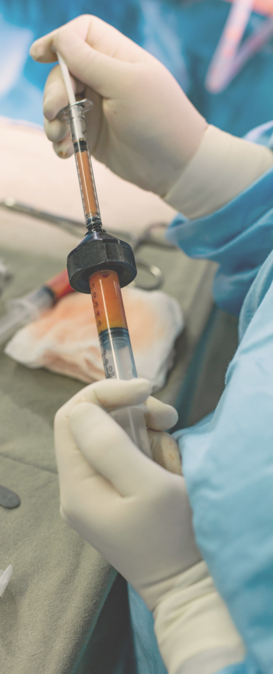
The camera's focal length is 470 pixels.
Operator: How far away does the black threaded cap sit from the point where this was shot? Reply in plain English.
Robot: I'd estimate 26.5 cm.
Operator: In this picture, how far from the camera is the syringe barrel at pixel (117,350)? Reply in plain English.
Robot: 27.4 cm or so.
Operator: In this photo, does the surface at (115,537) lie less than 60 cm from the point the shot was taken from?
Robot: yes
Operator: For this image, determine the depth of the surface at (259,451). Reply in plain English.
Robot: 22.7 cm.
